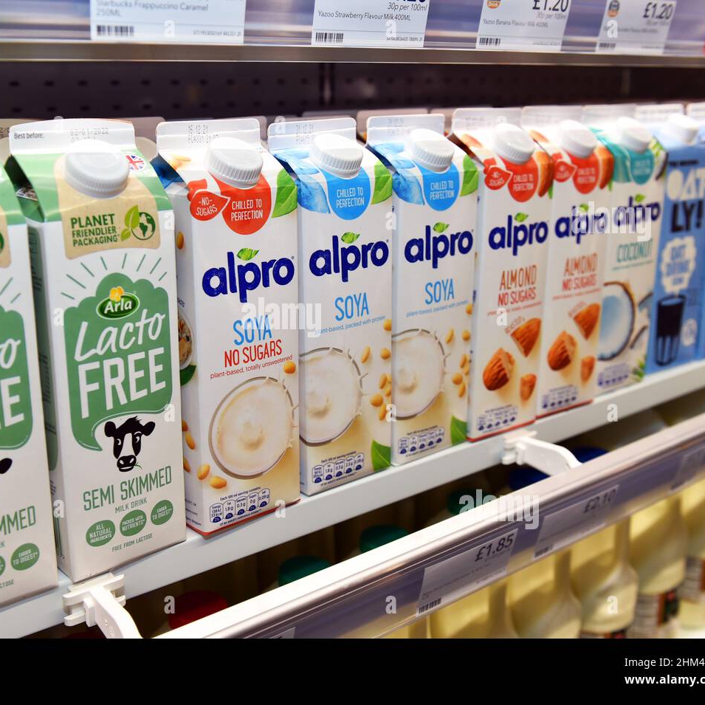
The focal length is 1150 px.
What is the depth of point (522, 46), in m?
0.663
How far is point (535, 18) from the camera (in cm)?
66.3
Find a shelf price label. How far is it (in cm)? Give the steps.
Location: (464, 572)
Endpoints: (418, 602), (517, 537)
Apparent span = √((517 - 418)² + (602 - 537)²) = 118 px
Actual span ≈ 6.4 cm
Distance = focal length × actual span / apparent span = 1150 × 6.4 / 118 = 62.4 cm
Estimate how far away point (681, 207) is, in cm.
77.2
